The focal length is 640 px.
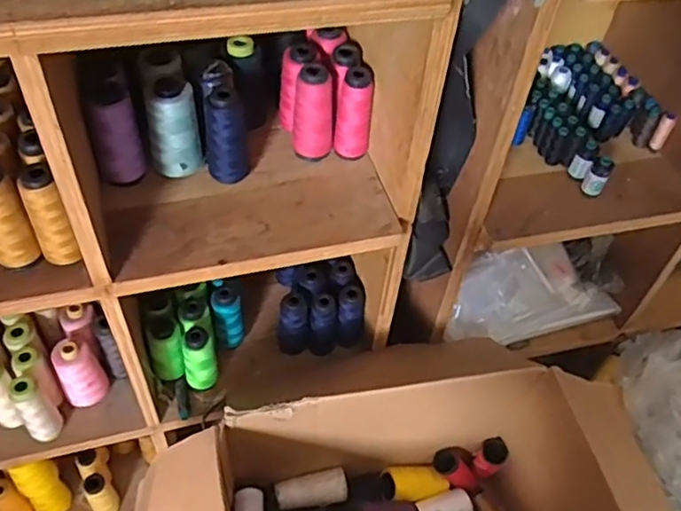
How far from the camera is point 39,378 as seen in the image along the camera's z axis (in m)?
0.817

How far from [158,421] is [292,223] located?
0.371 meters

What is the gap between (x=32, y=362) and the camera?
0.804 metres

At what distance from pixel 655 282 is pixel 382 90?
57.0 centimetres

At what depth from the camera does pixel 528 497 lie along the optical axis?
0.954 m

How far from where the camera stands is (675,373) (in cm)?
96.5

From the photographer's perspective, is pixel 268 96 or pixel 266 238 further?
pixel 268 96

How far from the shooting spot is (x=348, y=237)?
714 millimetres

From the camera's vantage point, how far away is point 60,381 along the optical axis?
0.846 meters

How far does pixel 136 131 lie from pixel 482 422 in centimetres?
65.6

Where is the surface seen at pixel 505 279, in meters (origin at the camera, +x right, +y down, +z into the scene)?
(0.256, 0.036, 0.982)

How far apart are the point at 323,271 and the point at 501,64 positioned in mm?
416

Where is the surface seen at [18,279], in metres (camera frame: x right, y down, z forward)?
(-0.325, 0.025, 0.640)

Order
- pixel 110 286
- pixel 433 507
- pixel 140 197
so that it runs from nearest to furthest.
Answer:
pixel 110 286 < pixel 140 197 < pixel 433 507

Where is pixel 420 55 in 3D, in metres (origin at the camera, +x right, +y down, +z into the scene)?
(0.074, -0.185, 0.588)

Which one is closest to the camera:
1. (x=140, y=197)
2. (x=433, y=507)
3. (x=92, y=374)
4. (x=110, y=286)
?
(x=110, y=286)

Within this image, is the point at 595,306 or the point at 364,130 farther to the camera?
the point at 595,306

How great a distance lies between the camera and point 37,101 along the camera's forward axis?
0.473 metres

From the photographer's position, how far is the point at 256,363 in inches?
37.55

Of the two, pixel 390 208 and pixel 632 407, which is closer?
pixel 390 208

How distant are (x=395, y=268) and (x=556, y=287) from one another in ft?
1.049

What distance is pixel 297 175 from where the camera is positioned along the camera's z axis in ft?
2.524

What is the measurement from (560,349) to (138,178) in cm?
72.1
